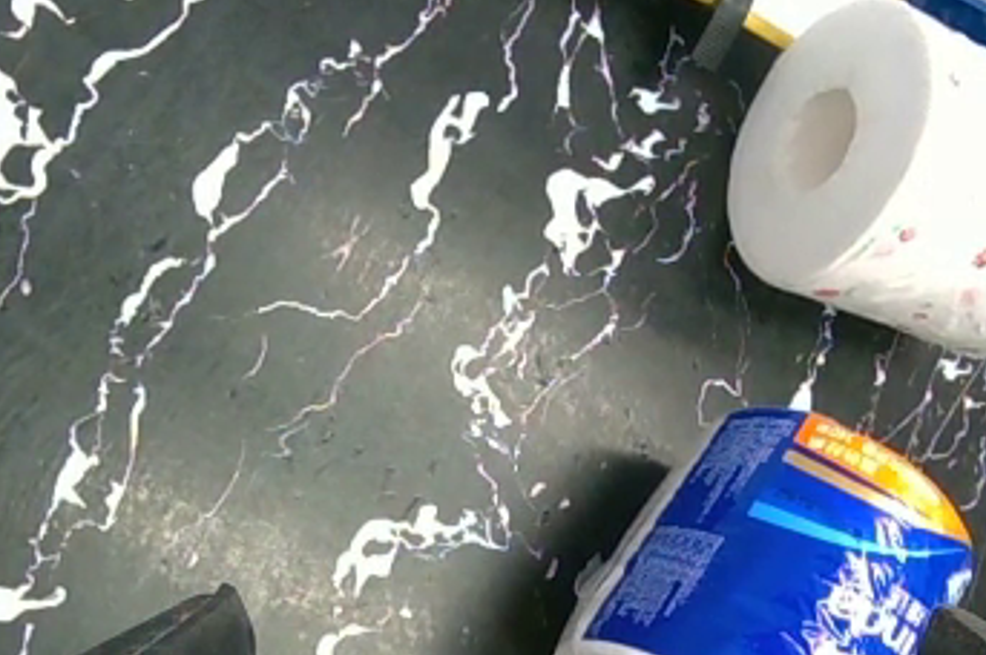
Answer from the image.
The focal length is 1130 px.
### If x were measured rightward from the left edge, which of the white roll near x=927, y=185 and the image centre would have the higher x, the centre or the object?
the object

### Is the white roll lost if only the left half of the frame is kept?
yes

